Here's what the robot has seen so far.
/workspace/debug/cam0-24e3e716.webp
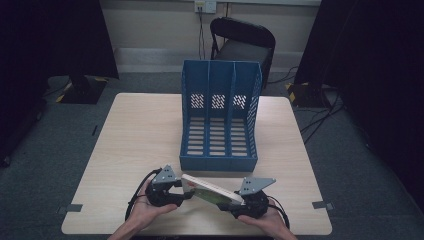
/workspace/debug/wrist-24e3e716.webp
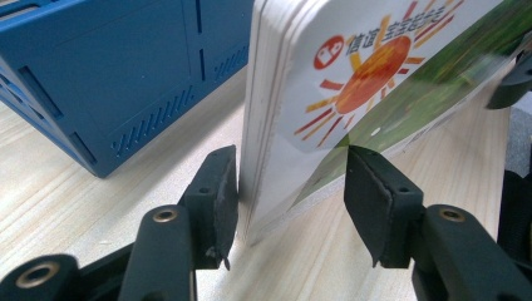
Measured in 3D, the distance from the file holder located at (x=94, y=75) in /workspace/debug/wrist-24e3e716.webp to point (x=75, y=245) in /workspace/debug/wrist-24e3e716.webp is 8.4 cm.
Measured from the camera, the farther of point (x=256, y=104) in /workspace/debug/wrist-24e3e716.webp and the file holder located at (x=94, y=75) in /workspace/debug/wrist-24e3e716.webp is the file holder located at (x=94, y=75) in /workspace/debug/wrist-24e3e716.webp.
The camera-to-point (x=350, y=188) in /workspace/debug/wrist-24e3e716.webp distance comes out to 9.5 cm.
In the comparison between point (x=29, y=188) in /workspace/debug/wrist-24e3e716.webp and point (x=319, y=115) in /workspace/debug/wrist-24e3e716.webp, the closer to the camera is point (x=319, y=115) in /workspace/debug/wrist-24e3e716.webp.
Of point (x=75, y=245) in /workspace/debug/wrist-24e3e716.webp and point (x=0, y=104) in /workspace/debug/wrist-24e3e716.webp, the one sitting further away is point (x=0, y=104) in /workspace/debug/wrist-24e3e716.webp.
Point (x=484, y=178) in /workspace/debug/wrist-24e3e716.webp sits 18.8 cm from the camera.
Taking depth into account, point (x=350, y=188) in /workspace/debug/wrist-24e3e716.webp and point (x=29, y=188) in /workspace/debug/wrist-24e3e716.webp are 16.5 cm apart.
